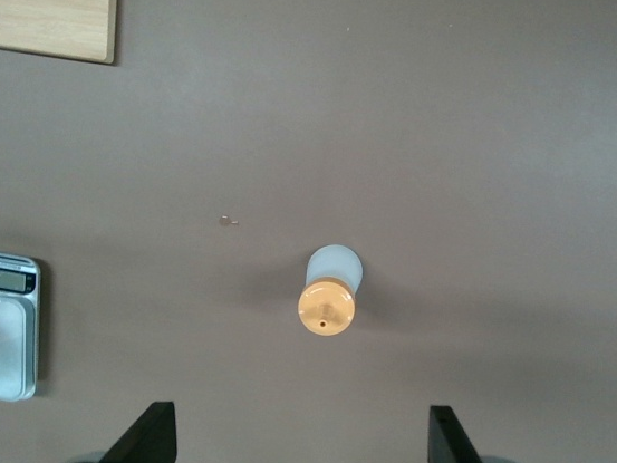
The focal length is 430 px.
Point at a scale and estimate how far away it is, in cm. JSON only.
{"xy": [8, 280], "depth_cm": 56.2}
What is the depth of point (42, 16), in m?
0.50
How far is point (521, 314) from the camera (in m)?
0.56
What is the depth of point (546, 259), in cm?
54.2
